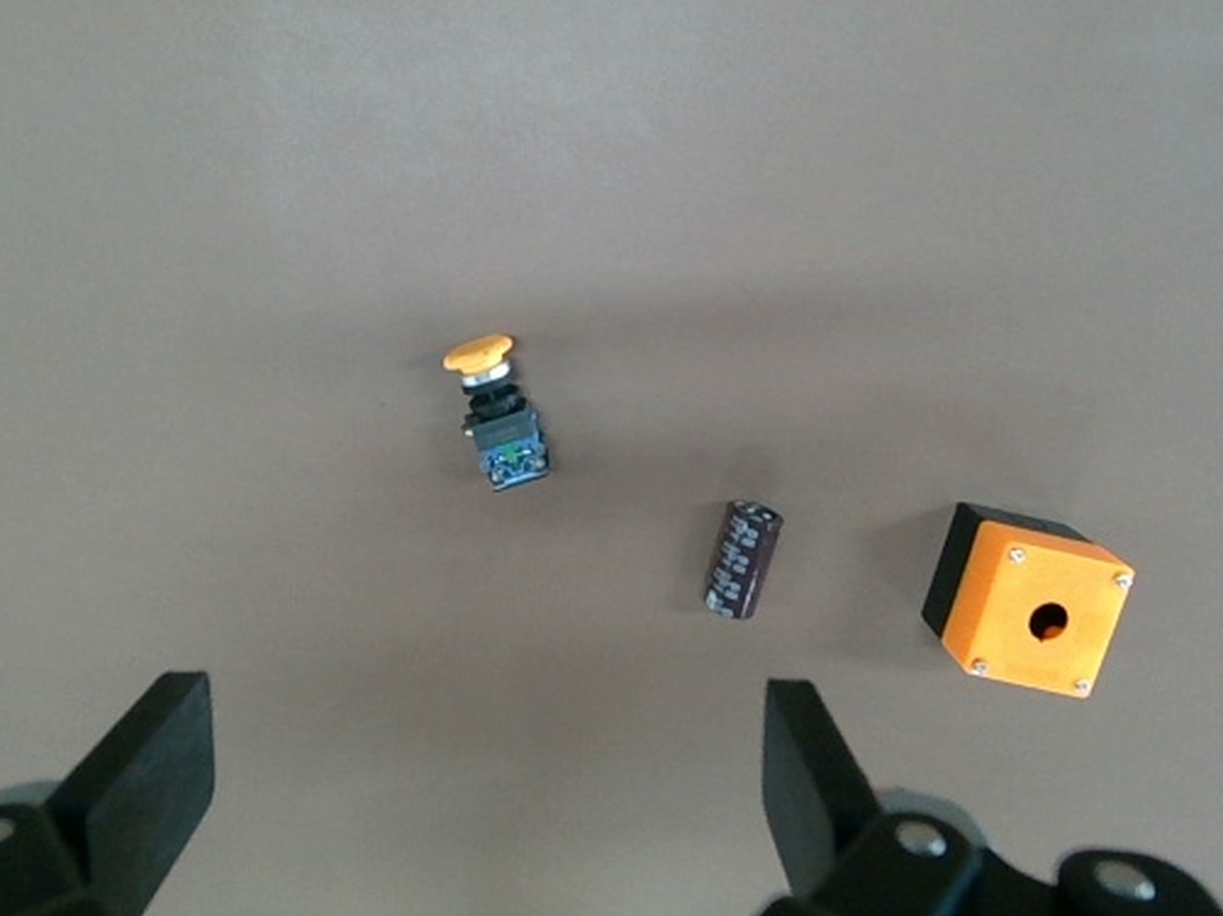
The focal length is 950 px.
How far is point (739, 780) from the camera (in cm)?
58.2
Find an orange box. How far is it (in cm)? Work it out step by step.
Pixel: (1029, 600)
Edges: (997, 681), (1051, 525)
Size in pixels = √((1051 − 997)² + (681 − 525)²) = 165 px
Actual size ≈ 9.1 cm
Depth = focal length × actual size / size in pixels = 950 × 9.1 / 165 = 52.4 cm
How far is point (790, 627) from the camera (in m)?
0.562
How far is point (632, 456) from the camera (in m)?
0.541
